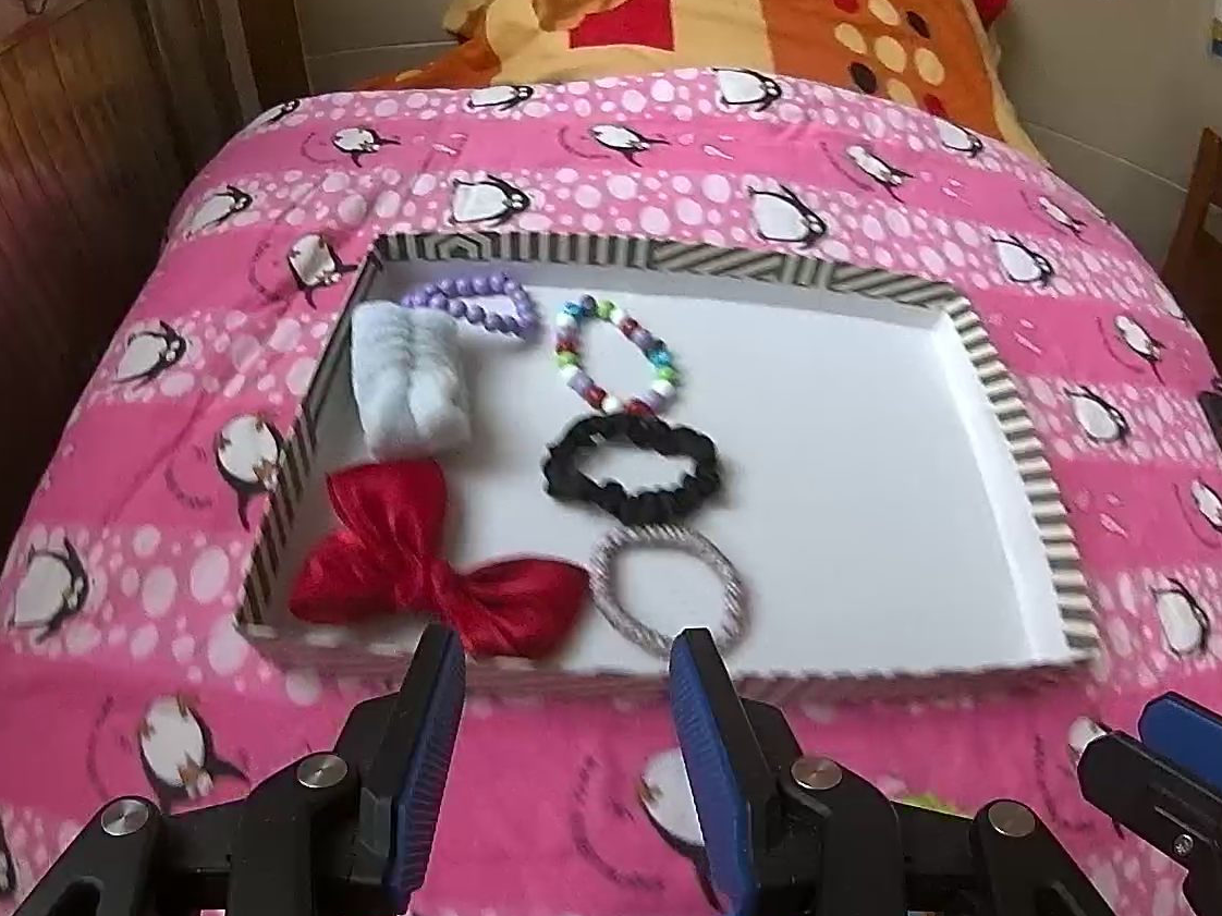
Query: Which direction, left or right, would the red satin bow at (x=381, y=560) need to go to end up on the other side of the black scrunchie at (x=654, y=507) as seen by the camera?
Result: Right.
Query: If a robot asked for the item further right, in the camera's view, chose wrongly, which did it take, the black scrunchie at (x=654, y=507) or the red satin bow at (x=381, y=560)?
Result: The red satin bow.
